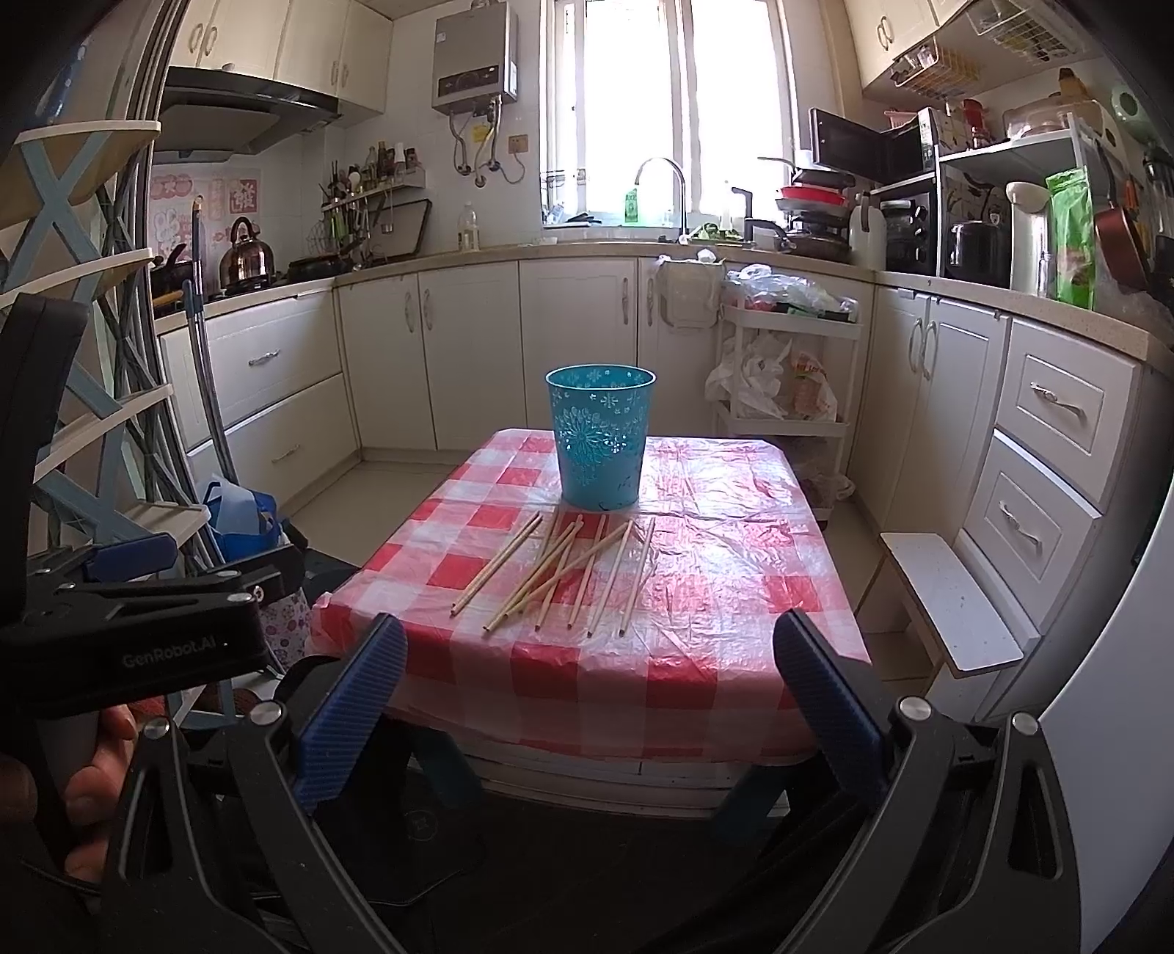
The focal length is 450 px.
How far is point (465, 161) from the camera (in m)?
1.54
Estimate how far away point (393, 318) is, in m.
1.42
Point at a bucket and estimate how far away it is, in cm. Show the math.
Pixel: (596, 402)
Edges: (555, 438), (646, 438)
Span in pixels = 646 - 555 = 91 px
True span ≈ 10.8 cm
Distance from the camera = focal length × true span / span in pixels = 450 × 10.8 / 91 = 53.4 cm
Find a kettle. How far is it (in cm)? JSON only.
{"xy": [246, 266], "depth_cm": 114.4}
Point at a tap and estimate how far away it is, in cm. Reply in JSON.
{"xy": [679, 170], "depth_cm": 144.9}
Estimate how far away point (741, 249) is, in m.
1.11
